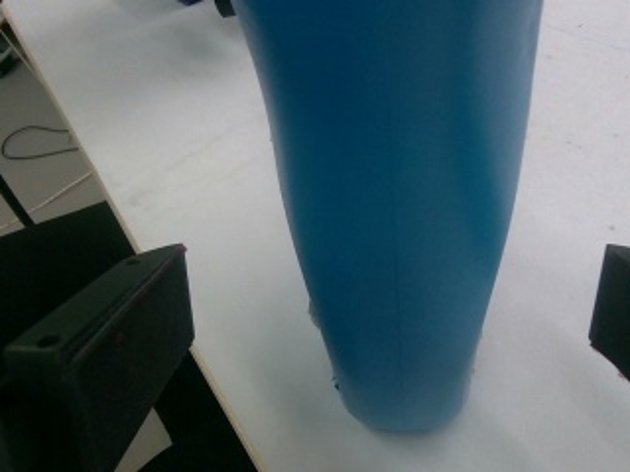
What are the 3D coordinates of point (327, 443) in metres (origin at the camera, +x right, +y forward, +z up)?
(0.004, 0.139, -0.068)

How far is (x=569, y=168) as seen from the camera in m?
0.184

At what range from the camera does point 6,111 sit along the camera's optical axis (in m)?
2.033

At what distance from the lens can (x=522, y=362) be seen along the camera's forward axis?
14.1 cm

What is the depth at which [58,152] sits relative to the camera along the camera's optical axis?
5.669 feet

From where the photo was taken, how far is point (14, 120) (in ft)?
6.445

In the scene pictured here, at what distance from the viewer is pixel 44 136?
182.0 centimetres

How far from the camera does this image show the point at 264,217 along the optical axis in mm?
206

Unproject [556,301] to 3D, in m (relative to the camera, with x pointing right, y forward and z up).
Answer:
(0.089, 0.151, -0.024)

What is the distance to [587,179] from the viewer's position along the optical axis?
17.8 cm

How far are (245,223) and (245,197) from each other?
1.6cm

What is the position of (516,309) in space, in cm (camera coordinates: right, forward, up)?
(7.5, 15.3, -2.7)

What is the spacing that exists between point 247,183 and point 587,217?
0.158 meters

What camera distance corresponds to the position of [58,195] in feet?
5.098
